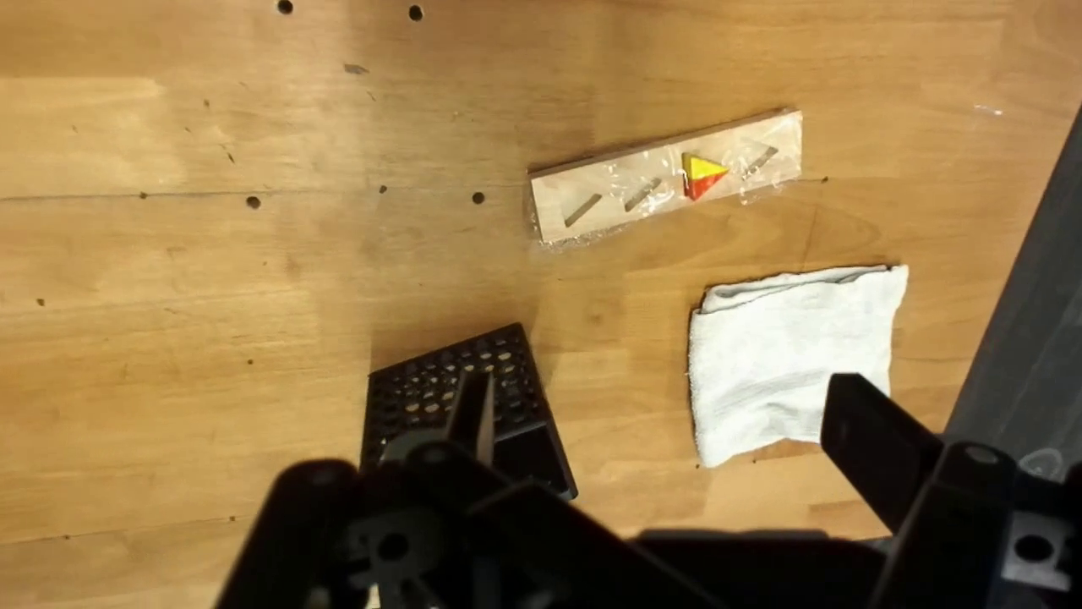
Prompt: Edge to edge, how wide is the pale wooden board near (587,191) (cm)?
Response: 5.6cm.

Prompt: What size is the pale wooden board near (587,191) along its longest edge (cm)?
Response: 21.7cm.

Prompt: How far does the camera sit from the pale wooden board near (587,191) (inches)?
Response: 18.4in.

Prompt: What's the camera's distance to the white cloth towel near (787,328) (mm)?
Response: 581mm.

